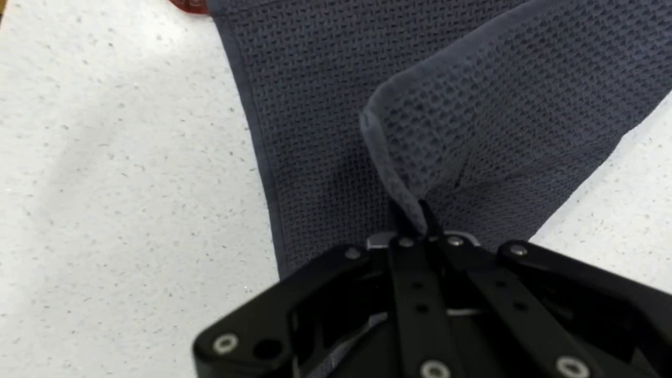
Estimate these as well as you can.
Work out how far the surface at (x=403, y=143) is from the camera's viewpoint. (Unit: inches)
6.2 inches

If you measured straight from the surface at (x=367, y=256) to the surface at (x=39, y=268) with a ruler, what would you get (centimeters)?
24.2 centimeters

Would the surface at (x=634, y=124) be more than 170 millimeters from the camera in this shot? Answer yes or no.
yes

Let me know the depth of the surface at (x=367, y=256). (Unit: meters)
0.118 meters

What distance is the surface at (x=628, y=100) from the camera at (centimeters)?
21.5 centimeters

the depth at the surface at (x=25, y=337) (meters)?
0.265 meters

